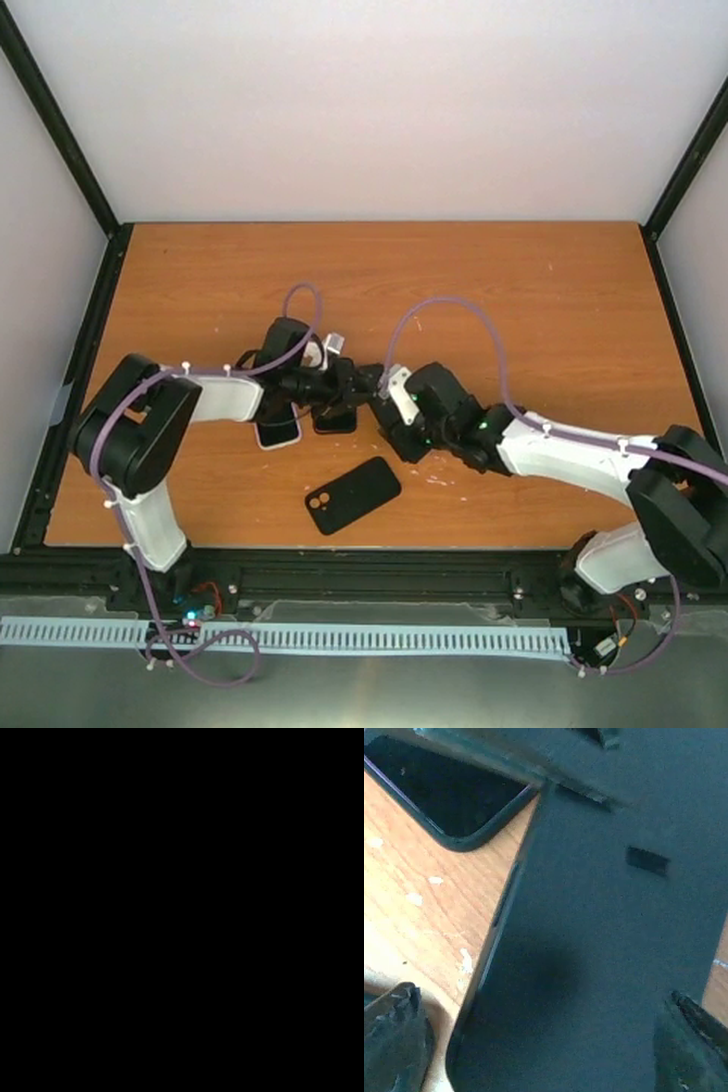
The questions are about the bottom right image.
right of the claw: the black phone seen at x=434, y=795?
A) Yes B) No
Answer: B) No
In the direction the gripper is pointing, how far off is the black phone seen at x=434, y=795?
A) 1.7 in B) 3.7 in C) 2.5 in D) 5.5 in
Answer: B) 3.7 in
